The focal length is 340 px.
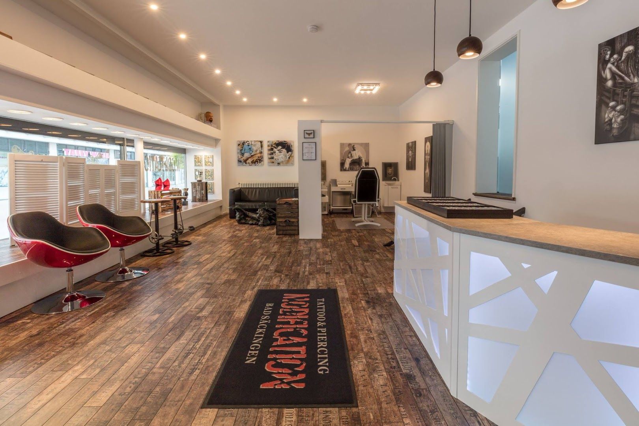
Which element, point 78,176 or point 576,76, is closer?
point 576,76

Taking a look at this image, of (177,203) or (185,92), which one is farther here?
(185,92)

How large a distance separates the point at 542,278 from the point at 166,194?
23.4 feet

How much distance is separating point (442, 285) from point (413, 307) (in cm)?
69

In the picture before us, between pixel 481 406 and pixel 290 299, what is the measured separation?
78.8 inches

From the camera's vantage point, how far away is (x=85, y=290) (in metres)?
3.68

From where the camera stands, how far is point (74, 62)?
4.57 meters

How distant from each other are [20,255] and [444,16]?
5501 millimetres

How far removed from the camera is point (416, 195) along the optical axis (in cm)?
870

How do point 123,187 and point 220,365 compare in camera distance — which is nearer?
point 220,365

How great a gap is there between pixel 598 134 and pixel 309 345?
322cm

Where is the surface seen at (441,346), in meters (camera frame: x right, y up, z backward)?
(0.76, -0.83, -2.09)

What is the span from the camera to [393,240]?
6223 mm

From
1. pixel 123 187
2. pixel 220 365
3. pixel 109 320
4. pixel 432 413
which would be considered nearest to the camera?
pixel 432 413

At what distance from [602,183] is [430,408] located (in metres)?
2.74

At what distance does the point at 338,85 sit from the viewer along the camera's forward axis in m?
7.77

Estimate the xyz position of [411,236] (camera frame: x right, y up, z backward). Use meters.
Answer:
(0.77, -0.20, -2.81)

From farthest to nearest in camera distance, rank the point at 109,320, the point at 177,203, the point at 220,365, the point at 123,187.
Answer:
the point at 177,203 > the point at 123,187 > the point at 109,320 > the point at 220,365

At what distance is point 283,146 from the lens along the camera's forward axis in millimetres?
10125

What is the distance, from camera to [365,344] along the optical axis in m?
2.54

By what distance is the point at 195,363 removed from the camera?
229 centimetres

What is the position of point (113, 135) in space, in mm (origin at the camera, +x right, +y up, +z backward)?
(-3501, 1307, -5711)

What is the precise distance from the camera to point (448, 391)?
6.55 ft
